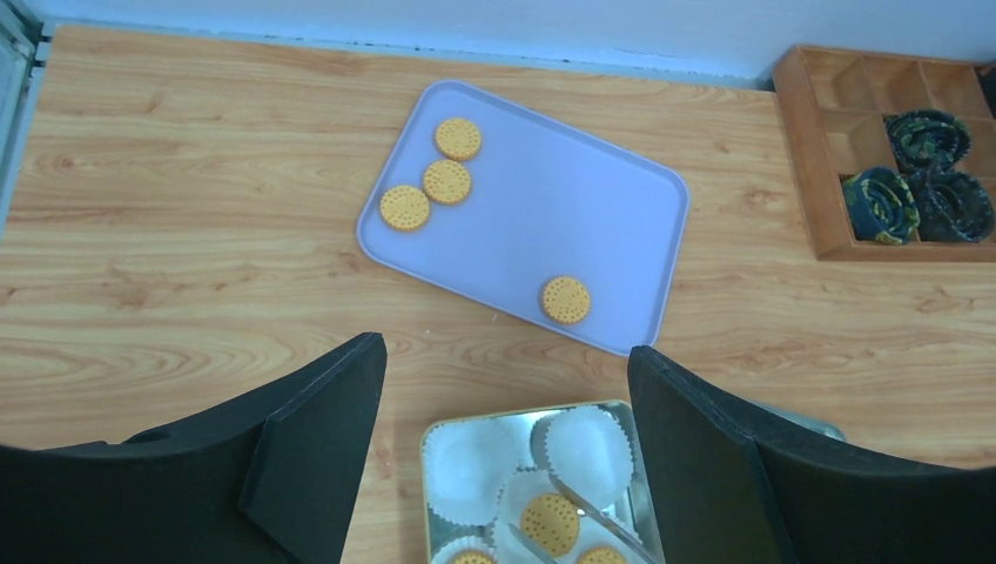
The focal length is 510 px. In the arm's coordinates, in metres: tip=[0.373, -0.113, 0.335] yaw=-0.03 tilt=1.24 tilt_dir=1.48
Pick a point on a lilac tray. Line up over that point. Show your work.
Lilac tray: pixel (572, 210)
Where the gripper would land: (444, 433)
Offset right in the image ≈ 0.118 m
Offset up in the image ≈ 0.228 m
Image right, in the arm's axes = (cos(yaw), sin(yaw)) = (cos(-0.03), sin(-0.03)) = (1.000, -0.030)
Image up, in the arm's axes = (-sin(yaw), cos(yaw)) = (0.030, 1.000)
Move = offset right * image right + offset up * image up = 0.118 * (1.000, -0.030) + 0.228 * (0.030, 1.000) = (0.125, 0.224) m
New position = tip + move = (0.373, -0.113) + (0.125, 0.224) = (0.498, 0.111) m
Length of the move = sqrt(0.125^2 + 0.224^2) = 0.257 m
Lined up before moving (within 0.02 m)? 0.257 >= 0.02, so no
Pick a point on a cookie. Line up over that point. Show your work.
Cookie: pixel (403, 200)
Where the gripper would land: (444, 433)
Offset right in the image ≈ -0.053 m
Offset up in the image ≈ 0.215 m
Image right, in the arm's axes = (cos(yaw), sin(yaw)) = (cos(-0.03), sin(-0.03)) = (1.000, -0.030)
Image up, in the arm's axes = (-sin(yaw), cos(yaw)) = (0.030, 1.000)
Move = offset right * image right + offset up * image up = -0.053 * (1.000, -0.030) + 0.215 * (0.030, 1.000) = (-0.047, 0.217) m
New position = tip + move = (0.373, -0.113) + (-0.047, 0.217) = (0.326, 0.104) m
Length of the move = sqrt((-0.047)^2 + 0.217^2) = 0.222 m
Lined up before moving (within 0.02 m)? 0.222 >= 0.02, so no
